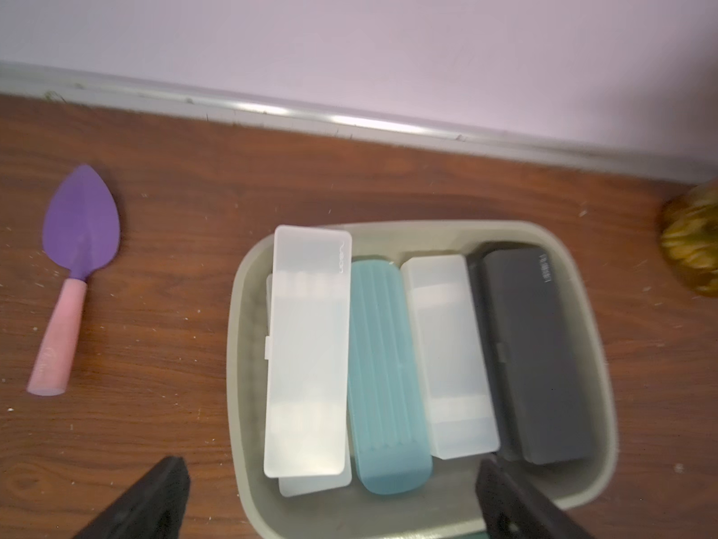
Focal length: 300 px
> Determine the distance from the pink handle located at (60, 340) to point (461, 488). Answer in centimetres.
The straight-line distance between the pink handle located at (60, 340) and point (461, 488) is 40.5 cm.
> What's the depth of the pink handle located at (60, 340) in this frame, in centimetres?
From the lens, the pink handle located at (60, 340) is about 24.8 cm away.
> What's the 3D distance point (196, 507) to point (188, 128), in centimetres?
A string stretched from point (196, 507) to point (188, 128) would measure 39.2 cm.
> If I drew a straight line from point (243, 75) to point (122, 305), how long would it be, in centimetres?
The estimated distance from point (122, 305) to point (243, 75) is 28.6 cm.
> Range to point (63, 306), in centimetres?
The camera is separated from point (63, 306) by 26.2 cm.
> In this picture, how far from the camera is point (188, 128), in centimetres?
From where the picture was taken, point (188, 128) is about 36.6 cm away.
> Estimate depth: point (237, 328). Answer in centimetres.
The camera sees point (237, 328) at a depth of 25.5 cm.
